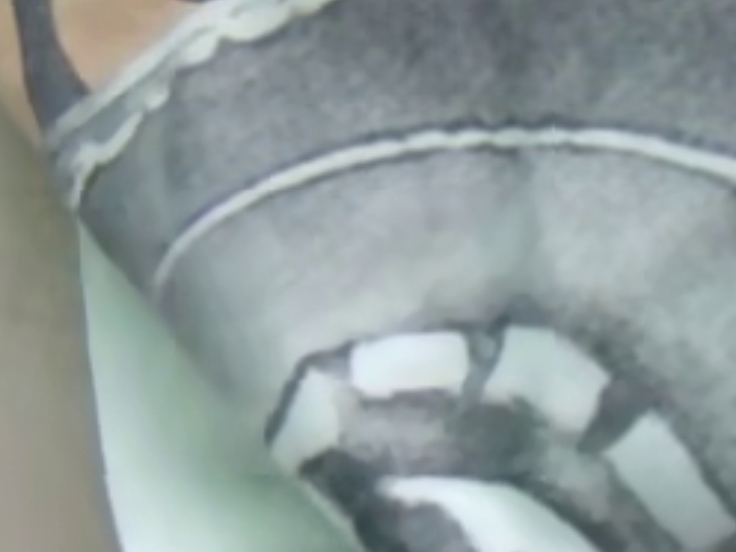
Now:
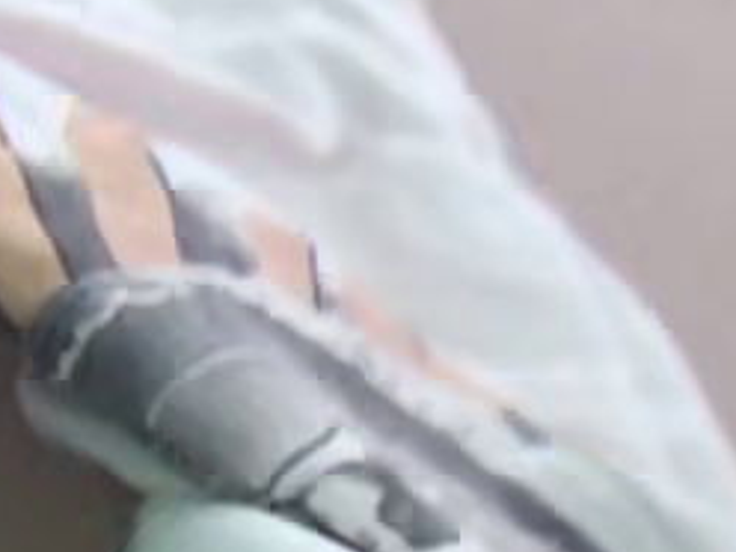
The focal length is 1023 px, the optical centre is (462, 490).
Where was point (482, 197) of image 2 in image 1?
out of view
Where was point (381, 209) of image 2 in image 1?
out of view
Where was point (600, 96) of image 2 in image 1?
out of view
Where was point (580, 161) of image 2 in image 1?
out of view
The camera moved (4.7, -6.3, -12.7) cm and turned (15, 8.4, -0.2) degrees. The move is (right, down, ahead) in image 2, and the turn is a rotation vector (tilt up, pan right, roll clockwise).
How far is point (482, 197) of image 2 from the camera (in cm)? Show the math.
Match in image 1: out of view, so can't triangulate
Depth ≈ 31.6 cm
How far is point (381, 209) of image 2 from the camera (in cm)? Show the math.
Match in image 1: out of view, so can't triangulate
Depth ≈ 30.8 cm
